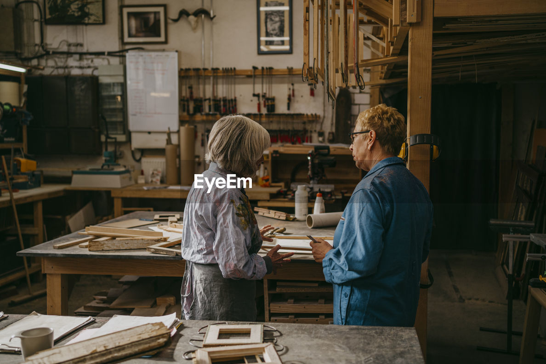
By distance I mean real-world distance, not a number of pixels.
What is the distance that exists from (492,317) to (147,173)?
429 cm

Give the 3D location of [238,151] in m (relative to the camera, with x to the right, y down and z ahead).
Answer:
(-0.15, -0.13, 1.92)

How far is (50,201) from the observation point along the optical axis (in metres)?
6.01

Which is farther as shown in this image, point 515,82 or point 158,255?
point 515,82

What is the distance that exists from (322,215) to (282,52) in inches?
127

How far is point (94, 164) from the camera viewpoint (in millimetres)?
6136

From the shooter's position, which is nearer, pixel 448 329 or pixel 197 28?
pixel 448 329

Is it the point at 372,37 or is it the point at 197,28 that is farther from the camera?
the point at 197,28

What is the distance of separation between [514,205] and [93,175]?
4822 mm

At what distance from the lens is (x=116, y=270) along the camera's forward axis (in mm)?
2619

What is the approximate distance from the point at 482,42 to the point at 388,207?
1615 mm

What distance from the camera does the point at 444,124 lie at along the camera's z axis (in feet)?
18.5

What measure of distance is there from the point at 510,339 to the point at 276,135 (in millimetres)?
3531

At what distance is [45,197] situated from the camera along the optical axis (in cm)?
497

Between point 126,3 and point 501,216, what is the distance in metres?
5.46

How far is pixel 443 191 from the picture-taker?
5682mm

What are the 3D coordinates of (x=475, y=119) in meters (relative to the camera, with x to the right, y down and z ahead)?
(2.47, -0.76, 5.57)

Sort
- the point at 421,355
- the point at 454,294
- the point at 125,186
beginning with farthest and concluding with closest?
the point at 125,186 → the point at 454,294 → the point at 421,355

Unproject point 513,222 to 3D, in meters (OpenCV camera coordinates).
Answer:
(1.65, 0.28, 3.13)

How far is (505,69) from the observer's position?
402 centimetres

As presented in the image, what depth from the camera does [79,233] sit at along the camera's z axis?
3017mm

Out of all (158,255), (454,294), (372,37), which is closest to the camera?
(158,255)

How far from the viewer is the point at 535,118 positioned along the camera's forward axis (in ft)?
17.8
